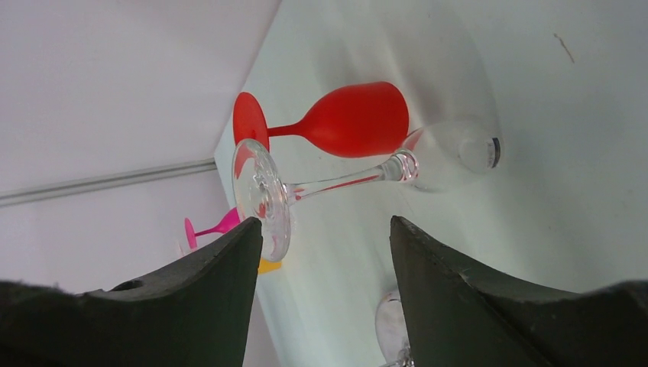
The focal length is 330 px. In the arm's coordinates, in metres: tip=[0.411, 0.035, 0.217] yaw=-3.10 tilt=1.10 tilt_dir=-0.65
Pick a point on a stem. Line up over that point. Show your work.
Stem: pixel (396, 170)
Where the gripper would land: (539, 168)
Offset right in the picture ≈ -0.048 m
Offset up in the picture ≈ 0.003 m
Picture right, in the arm's axes = (cos(yaw), sin(yaw)) = (cos(-3.10), sin(-3.10)) = (-0.999, -0.042)
Picture up, in the arm's axes = (-sin(yaw), cos(yaw)) = (0.042, -0.999)
Move = offset right · picture right + offset up · picture up = -0.048 · (-0.999, -0.042) + 0.003 · (0.042, -0.999) = (0.048, -0.001) m
New position = tip + move = (0.411, 0.035) + (0.048, -0.001) = (0.459, 0.034) m
Distance to move = √(0.048² + (-0.001)²) = 0.048 m
Lined up already (within 0.02 m)? 0.048 ≥ 0.02, so no
